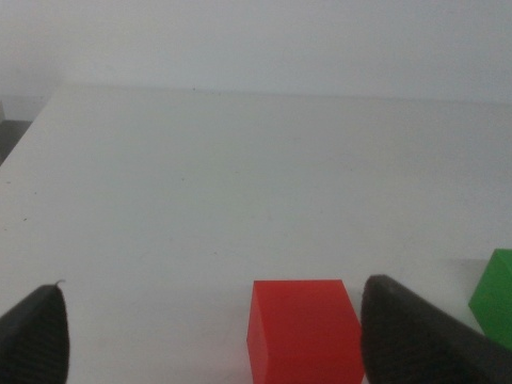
Q1. Which horizontal direction must the green cube seen at (505,300) itself travel to be centred in the picture?
A1. left

Q2. Moving the green cube seen at (505,300) horizontally to reach the red cube seen at (303,324): right or left?
A2. left

Q3. Will the fingertips go beyond the green cube seen at (505,300) if the gripper is pushed forward 6.4 cm? (yes/no)
A3. No

